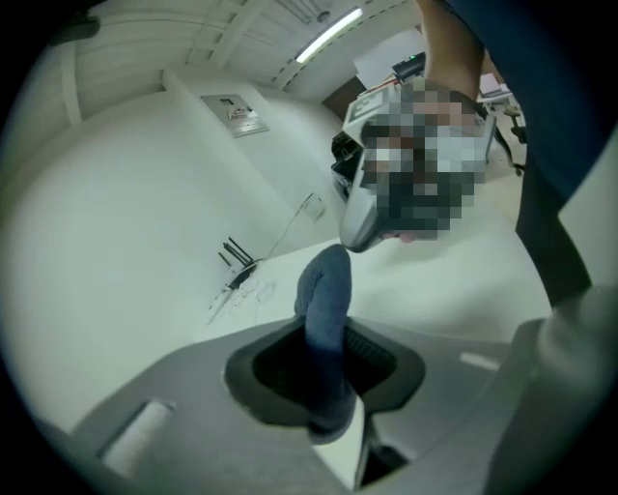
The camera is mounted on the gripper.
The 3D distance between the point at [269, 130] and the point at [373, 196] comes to 1583 mm.
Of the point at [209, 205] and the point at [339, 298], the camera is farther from the point at [209, 205].
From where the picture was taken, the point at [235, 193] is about 1047 mm away.
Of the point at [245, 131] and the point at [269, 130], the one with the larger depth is the point at [269, 130].
